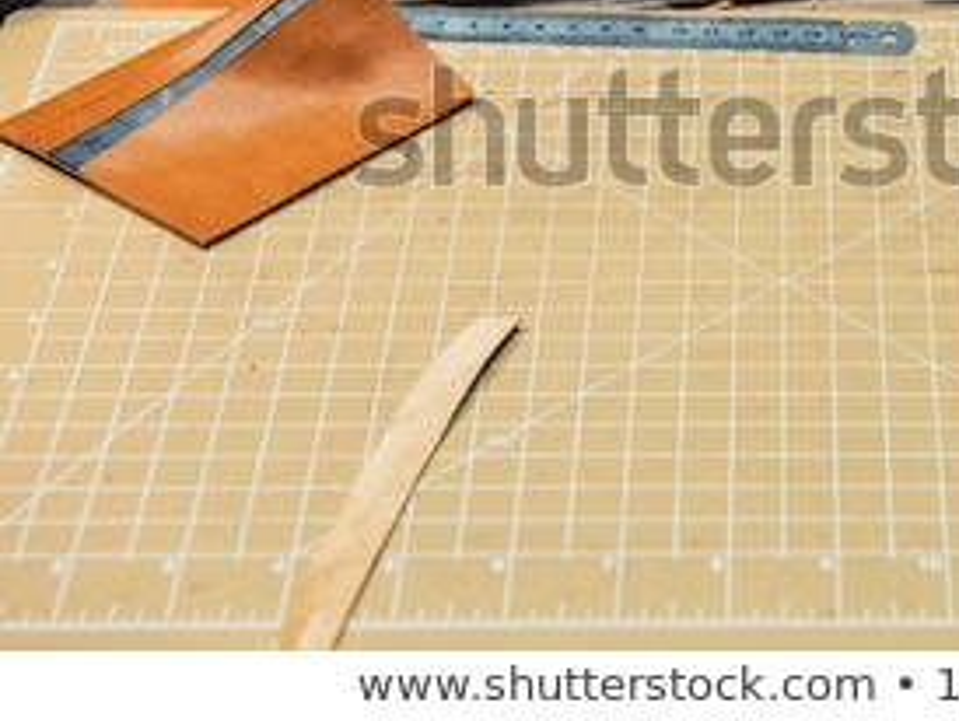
I'd like the distance from the camera to the metal ruler at (x=663, y=33). [centimetres] A rough figure will do. Reply in plain English.
The camera sees the metal ruler at (x=663, y=33) at a depth of 104 centimeters.

